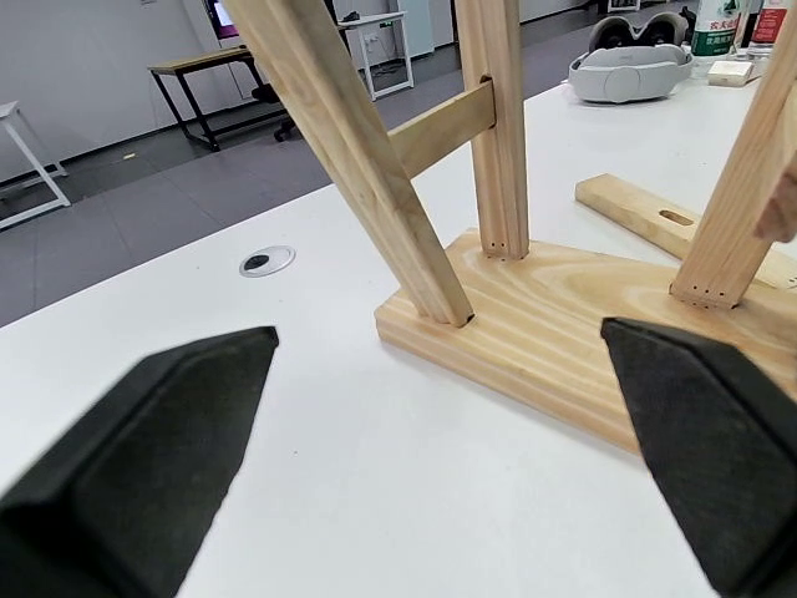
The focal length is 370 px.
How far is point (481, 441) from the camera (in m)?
0.213
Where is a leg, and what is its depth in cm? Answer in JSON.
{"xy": [292, 36], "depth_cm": 13.7}
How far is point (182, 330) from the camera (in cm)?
32.2
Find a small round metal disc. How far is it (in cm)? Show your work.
Pixel: (269, 261)
Edges: (239, 270), (294, 252)
Apparent size = √((294 - 239)² + (270 - 252)²) = 58 px
Actual size ≈ 5.7 cm
Distance from the camera = focal length · actual size / apparent size = 370 · 5.7 / 58 = 36.4 cm
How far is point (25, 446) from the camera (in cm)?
24.6
